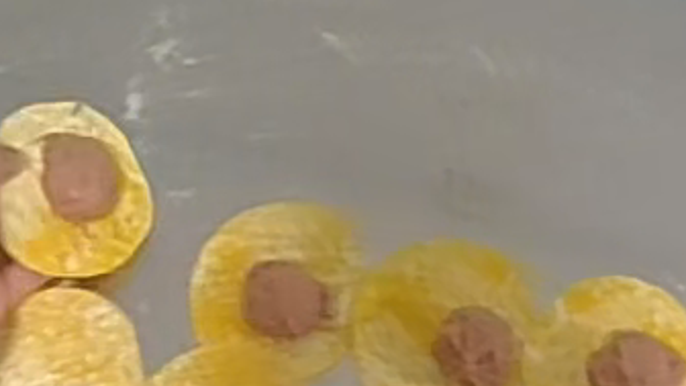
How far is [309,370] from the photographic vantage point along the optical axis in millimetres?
566

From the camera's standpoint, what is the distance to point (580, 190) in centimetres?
61.1

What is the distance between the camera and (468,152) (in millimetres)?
619

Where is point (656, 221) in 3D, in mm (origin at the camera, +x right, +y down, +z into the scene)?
(150, 14, 602)

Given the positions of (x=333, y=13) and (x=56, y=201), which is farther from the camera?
(x=333, y=13)

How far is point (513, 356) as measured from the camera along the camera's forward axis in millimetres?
564

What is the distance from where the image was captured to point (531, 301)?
577 mm

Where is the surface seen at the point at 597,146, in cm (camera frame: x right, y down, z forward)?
(12.5, -2.3, 62.0)

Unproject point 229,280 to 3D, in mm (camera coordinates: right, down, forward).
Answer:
(-51, 40, 589)

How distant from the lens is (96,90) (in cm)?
64.1

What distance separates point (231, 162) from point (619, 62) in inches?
7.97

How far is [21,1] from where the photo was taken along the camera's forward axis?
2.205ft

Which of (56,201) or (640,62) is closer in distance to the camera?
(56,201)

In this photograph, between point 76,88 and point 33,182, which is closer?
point 33,182

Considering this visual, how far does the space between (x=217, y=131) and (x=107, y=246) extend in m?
0.08

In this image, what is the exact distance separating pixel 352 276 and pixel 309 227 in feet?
0.11

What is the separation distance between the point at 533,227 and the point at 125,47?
0.743 feet

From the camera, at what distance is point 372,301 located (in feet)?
1.90

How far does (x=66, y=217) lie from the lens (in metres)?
0.58

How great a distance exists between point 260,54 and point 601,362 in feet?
0.77

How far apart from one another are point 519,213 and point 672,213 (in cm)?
7.4
